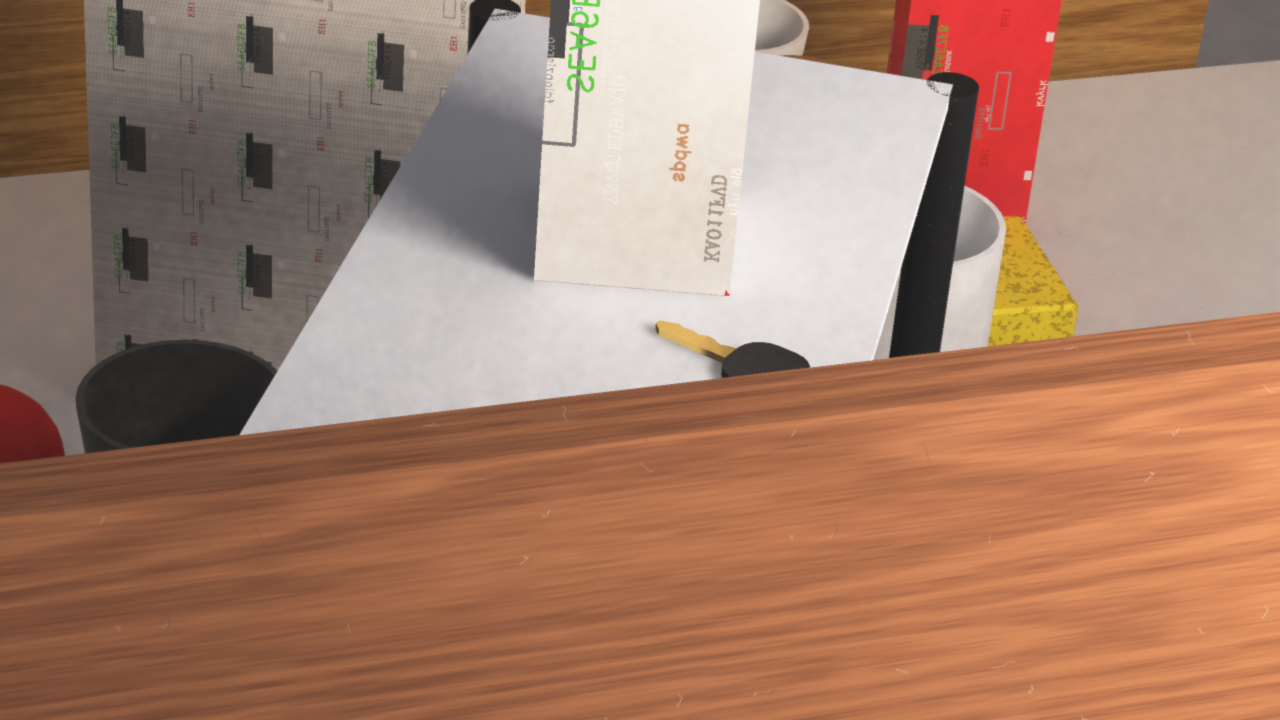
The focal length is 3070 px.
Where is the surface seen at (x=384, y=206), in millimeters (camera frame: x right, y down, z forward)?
(-87, -52, 1050)

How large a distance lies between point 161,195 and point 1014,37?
465 millimetres

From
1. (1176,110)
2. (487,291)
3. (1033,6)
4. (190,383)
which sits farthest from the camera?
(1176,110)

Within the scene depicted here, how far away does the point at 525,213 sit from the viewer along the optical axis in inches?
41.43

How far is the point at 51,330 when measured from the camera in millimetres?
1531

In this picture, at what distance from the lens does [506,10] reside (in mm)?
1179

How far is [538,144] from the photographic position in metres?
1.093

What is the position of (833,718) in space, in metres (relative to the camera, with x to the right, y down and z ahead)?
(0.048, 0.089, 0.765)

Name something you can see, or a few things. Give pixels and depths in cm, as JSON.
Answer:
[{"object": "key", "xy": [732, 356], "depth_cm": 98.0}]

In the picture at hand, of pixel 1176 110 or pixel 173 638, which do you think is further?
pixel 1176 110

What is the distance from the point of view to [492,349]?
0.980 meters

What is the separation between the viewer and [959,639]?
76.3 centimetres

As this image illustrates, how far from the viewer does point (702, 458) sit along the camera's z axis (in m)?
0.706

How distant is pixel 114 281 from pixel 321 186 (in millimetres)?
118

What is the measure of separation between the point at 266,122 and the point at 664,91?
438 millimetres

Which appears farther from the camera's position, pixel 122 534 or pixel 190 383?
pixel 190 383

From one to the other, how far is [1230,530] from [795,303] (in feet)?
0.887

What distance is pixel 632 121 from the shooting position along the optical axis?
98.1cm
